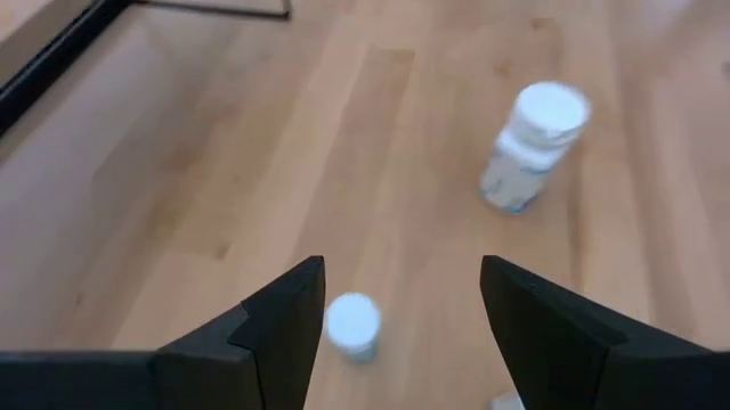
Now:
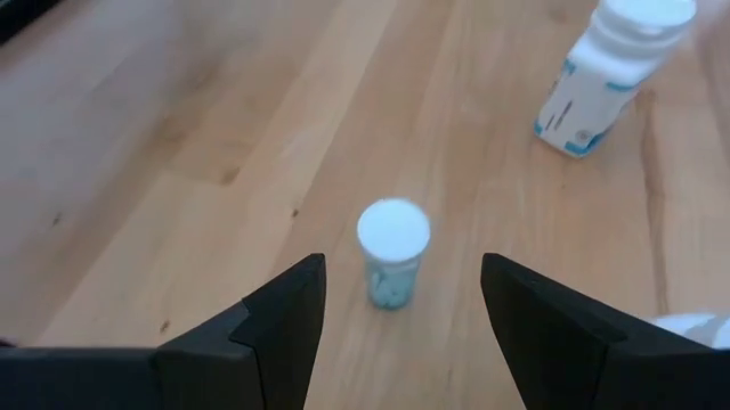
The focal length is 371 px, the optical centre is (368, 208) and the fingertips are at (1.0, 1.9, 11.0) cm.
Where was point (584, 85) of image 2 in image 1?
[510, 168]
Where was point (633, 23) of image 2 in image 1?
[539, 128]
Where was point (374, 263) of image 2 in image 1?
[341, 348]
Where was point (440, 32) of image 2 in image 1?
[401, 91]
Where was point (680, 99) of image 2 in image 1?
[605, 152]
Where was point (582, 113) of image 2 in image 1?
[511, 186]
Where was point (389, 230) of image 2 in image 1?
[351, 321]
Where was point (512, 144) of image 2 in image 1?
[462, 204]
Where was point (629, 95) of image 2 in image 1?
[545, 175]
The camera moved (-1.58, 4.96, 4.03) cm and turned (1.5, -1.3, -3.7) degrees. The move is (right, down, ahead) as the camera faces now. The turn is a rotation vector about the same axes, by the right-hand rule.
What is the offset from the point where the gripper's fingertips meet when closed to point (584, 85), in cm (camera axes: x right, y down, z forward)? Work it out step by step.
In image 1: (510, 168)
Lens distortion: small
Corrected for the turn = (510, 168) rotated by (-1.5, 1.3, 3.7) degrees = (521, 187)
Shift in y = 187 − 85 = 102 px
Pixels from centre = 187 − 208 = -21 px
Depth = (focal length × move down − pixels from centre × move ahead) / shift = (371 × 4.96 − (-21) × 4.03) / 102 = (1840.16 − (-84.63)) / 102 = 1924.79 / 102 = 18.9 cm
Right of the camera ≈ 11.2 cm
Down from the camera ≈ -6.3 cm
From the fingertips = (right, down, depth) − fingertips = (11.2, -6.3, 18.9) − (1.0, 1.9, 11.0) = (10.2, -8.2, 7.9) cm
Would the fingertips close on that exact spot? no
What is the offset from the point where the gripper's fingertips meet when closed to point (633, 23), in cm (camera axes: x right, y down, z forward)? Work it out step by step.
In image 1: (539, 128)
Lens distortion: small
Corrected for the turn = (539, 128) rotated by (-1.5, 1.3, 3.7) degrees = (553, 149)
Shift in y = 149 − 23 = 126 px
Pixels from centre = 149 − 208 = -59 px
Depth = (focal length × move down − pixels from centre × move ahead) / shift = (371 × 4.96 − (-59) × 4.03) / 126 = (1840.16 − (-237.77)) / 126 = 2077.93 / 126 = 16.5 cm
Right of the camera ≈ 12.0 cm
Down from the camera ≈ -8.4 cm
From the fingertips = (right, down, depth) − fingertips = (12.0, -8.4, 16.5) − (1.0, 1.9, 11.0) = (11.0, -10.3, 5.5) cm
Would the fingertips close on that exact spot? no
